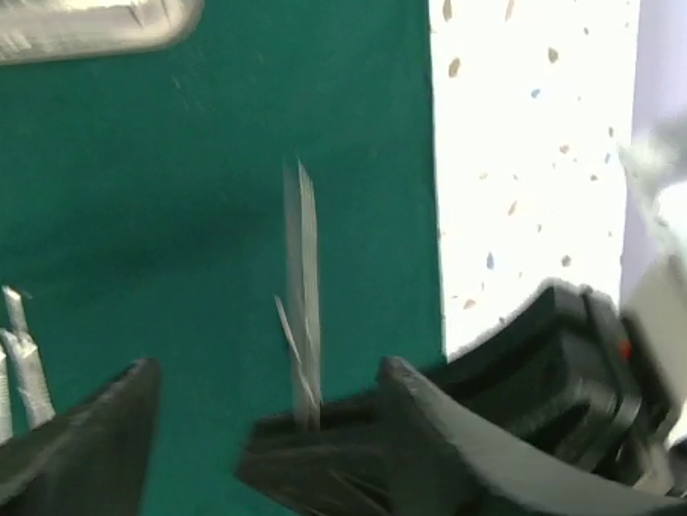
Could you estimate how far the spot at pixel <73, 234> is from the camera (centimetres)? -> 30.3 cm
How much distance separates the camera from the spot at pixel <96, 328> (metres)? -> 0.320 m
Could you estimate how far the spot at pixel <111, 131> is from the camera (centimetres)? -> 30.7 cm
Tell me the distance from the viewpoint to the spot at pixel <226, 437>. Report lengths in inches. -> 15.3 in
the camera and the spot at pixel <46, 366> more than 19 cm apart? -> yes
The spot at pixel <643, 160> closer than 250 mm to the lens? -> yes
